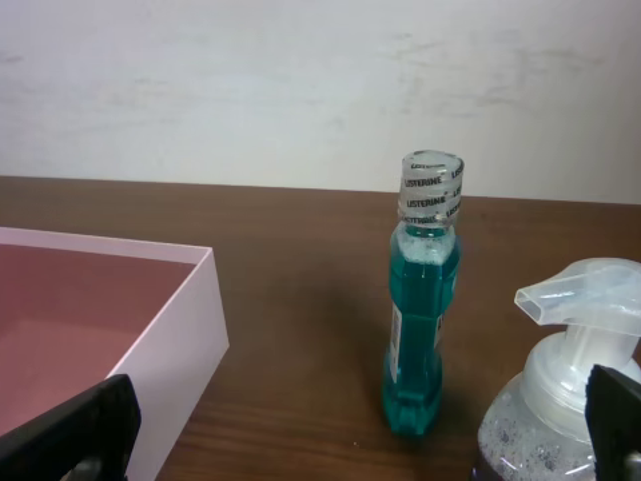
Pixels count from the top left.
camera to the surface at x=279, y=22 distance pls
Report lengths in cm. It's about 52.7cm away.
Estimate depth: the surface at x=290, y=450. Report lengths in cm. 27.2cm from the camera.
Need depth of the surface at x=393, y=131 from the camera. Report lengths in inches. Depth: 22.5in.
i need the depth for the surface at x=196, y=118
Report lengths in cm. It's roughly 60.7cm from the lens.
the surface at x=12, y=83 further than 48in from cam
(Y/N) N
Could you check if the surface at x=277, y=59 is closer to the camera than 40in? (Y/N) Y
